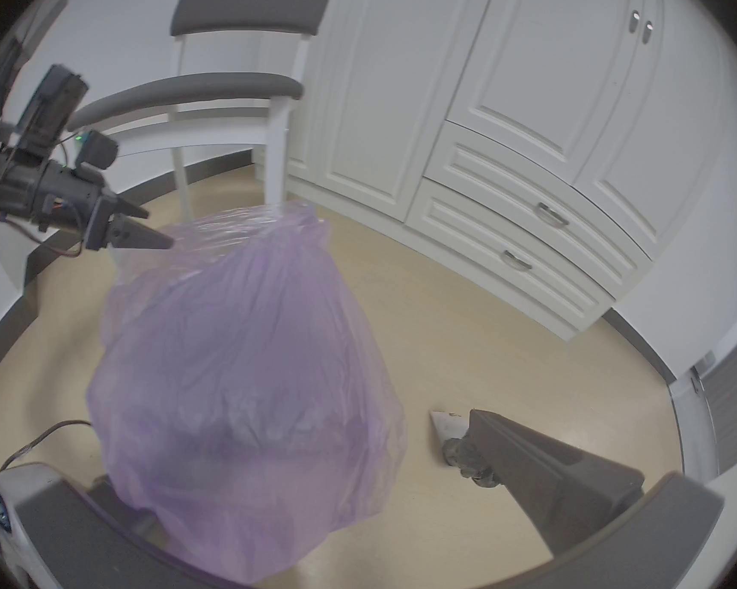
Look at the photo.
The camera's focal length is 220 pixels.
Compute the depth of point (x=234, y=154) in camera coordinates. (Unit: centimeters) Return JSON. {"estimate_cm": 96.1}
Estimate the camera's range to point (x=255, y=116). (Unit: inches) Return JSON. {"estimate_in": 9.2}
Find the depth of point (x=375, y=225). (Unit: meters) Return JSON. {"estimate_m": 0.847}
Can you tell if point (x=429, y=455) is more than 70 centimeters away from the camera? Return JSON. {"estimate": false}
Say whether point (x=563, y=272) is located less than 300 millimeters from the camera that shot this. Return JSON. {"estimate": false}
